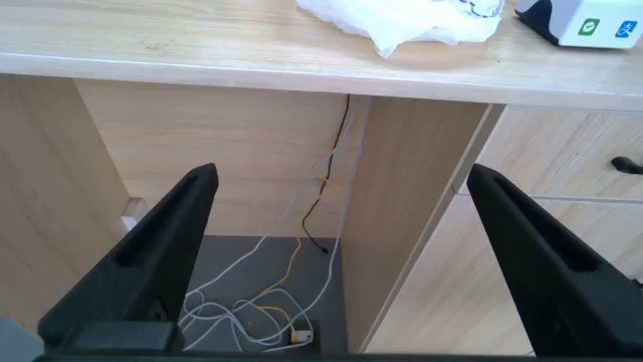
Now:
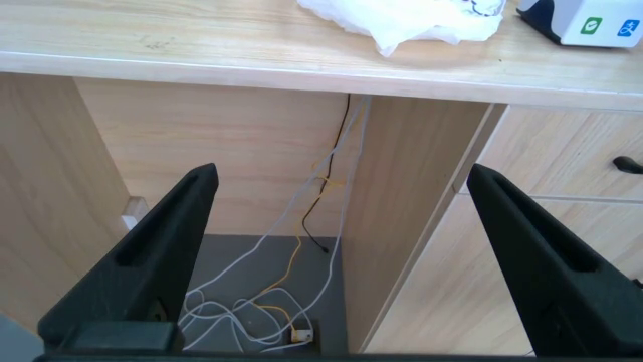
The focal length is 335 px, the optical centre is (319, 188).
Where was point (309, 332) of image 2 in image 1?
[309, 333]
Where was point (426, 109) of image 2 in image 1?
[425, 109]
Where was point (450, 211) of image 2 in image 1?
[449, 211]
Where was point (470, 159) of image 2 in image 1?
[469, 159]
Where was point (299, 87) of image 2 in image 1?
[299, 88]
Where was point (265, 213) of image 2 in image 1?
[265, 214]
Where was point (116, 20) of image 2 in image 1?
[116, 22]
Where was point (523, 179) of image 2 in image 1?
[522, 179]
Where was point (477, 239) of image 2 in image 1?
[476, 240]
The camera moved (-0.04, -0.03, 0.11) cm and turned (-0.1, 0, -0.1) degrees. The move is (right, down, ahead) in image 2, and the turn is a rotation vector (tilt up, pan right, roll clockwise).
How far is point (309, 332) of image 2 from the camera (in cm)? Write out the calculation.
In image 1: (309, 333)
Lens distortion: small
With the camera's turn undone = (309, 333) rotated by (0.1, 0, 0.1) degrees = (309, 332)
Disparity in x = 309 - 309 = 0 px, too small to triangulate
Estimated depth ≈ 107.7 cm
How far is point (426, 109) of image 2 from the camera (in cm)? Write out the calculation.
In image 1: (425, 109)
Lens distortion: small
With the camera's turn undone = (425, 109) rotated by (0.1, 0, 0.1) degrees = (425, 109)
Disparity in x = 425 - 426 = -1 px, too small to triangulate
Estimated depth ≈ 51.6 cm
